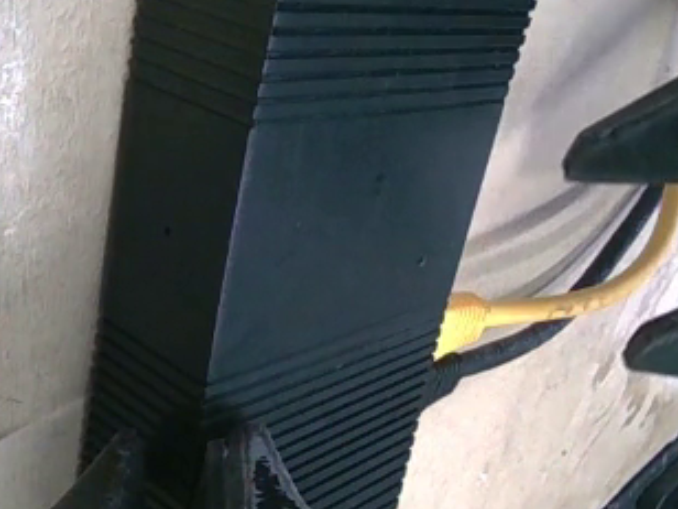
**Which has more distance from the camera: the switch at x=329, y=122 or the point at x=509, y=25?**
point at x=509, y=25

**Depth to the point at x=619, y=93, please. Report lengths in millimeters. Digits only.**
275

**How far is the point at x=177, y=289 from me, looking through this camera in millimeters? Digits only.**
137

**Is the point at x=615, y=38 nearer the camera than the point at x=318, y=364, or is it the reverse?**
point at x=318, y=364

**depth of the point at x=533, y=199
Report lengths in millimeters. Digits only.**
260

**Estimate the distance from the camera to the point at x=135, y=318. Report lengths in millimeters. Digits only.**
144

